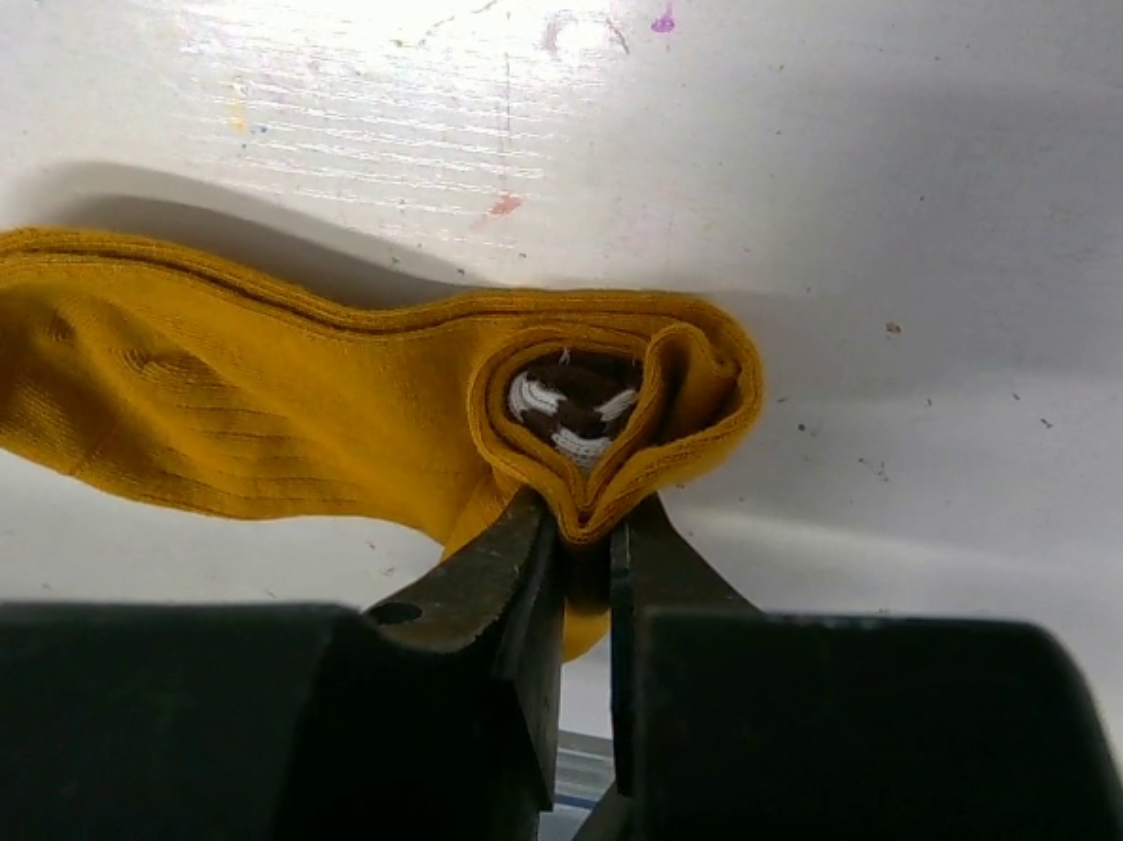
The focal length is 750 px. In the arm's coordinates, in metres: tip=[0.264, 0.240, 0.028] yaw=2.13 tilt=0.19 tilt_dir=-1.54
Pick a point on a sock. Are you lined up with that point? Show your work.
Sock: at (178, 377)
Where the gripper would land: (594, 475)
Error right in the image ≈ -0.097 m
Error up in the image ≈ 0.003 m
Image right, in the arm's axes = (cos(yaw), sin(yaw)) = (cos(2.13), sin(2.13)) = (-0.531, 0.848)
Image up, in the arm's axes = (-sin(yaw), cos(yaw)) = (-0.848, -0.531)
Move = error right · image right + error up · image up = -0.097 · (-0.531, 0.848) + 0.003 · (-0.848, -0.531) = (0.049, -0.084) m
New position = tip + move = (0.264, 0.240) + (0.049, -0.084) = (0.313, 0.156) m
Length of the move = √(0.049² + (-0.084)²) = 0.097 m
Lined up (within 0.02 m)? 0.097 ≥ 0.02, so no
